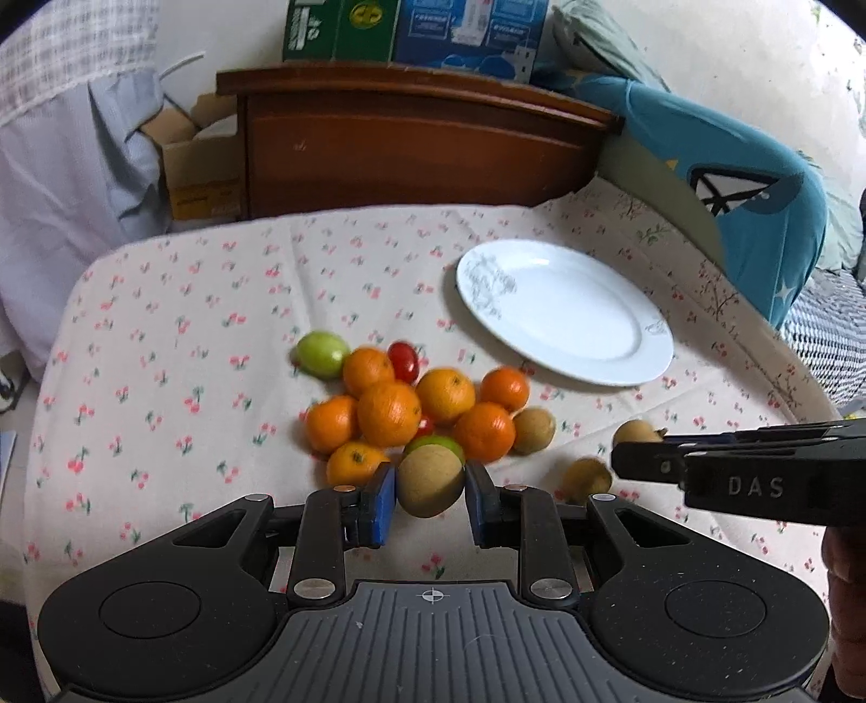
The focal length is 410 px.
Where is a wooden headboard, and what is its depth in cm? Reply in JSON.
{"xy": [412, 146], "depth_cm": 41.7}
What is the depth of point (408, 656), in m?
0.046
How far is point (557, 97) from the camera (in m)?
0.384
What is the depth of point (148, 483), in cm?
17.3
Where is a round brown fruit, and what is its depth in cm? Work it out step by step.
Position in the image: (428, 495)
Edges: (430, 445), (430, 517)
Apparent size = 517 - 445 = 72 px
True size ~ 2.7 cm
Distance = focal length * true size / apparent size = 410 * 2.7 / 72 = 15.4 cm
